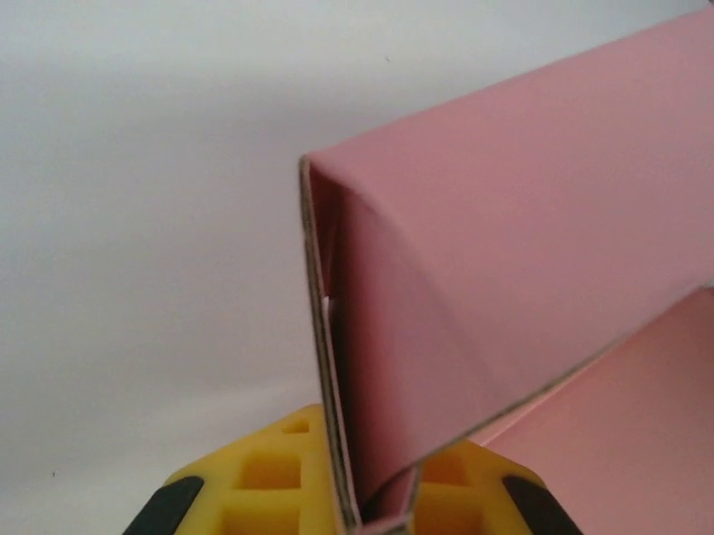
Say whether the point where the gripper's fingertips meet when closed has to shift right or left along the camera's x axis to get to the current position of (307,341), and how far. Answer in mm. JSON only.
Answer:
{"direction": "left", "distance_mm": 24}

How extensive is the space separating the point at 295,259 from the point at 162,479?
0.114 m

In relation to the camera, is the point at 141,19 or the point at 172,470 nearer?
the point at 172,470

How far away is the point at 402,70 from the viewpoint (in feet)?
1.039

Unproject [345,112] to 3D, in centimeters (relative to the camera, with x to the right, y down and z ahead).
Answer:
(-0.5, -10.0, 28.1)

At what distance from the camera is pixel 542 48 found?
396 mm

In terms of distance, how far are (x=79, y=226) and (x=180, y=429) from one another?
10.2 cm

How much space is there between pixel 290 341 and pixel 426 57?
247 mm

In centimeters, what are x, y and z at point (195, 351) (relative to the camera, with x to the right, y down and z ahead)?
(-7.0, 3.7, 19.3)

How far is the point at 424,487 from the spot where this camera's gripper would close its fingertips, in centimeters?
3.5

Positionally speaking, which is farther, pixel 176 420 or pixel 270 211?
pixel 270 211

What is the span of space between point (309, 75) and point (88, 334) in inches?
7.93

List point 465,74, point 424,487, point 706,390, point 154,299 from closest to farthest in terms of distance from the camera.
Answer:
1. point 424,487
2. point 706,390
3. point 154,299
4. point 465,74

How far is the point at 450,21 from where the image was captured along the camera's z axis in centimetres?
36.3

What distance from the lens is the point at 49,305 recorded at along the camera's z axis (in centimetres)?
18.0

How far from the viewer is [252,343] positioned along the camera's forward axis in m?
0.203

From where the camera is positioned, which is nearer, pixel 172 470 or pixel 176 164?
pixel 172 470

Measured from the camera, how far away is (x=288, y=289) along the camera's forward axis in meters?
0.220

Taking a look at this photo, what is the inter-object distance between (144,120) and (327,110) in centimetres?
10.7

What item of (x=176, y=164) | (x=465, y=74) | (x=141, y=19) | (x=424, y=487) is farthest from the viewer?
(x=465, y=74)

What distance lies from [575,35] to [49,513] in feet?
1.739

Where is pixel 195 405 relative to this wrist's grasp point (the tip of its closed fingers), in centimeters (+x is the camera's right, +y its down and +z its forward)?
(-6.9, 2.4, 9.1)

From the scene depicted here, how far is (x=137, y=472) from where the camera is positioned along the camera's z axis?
0.552 feet

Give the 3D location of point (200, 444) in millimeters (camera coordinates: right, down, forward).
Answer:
(-63, 73, 179)

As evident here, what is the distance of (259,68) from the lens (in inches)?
10.65

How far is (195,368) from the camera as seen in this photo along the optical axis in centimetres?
19.0

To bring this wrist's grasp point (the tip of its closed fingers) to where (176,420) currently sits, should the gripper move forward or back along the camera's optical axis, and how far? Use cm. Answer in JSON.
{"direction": "forward", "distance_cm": 8.7}
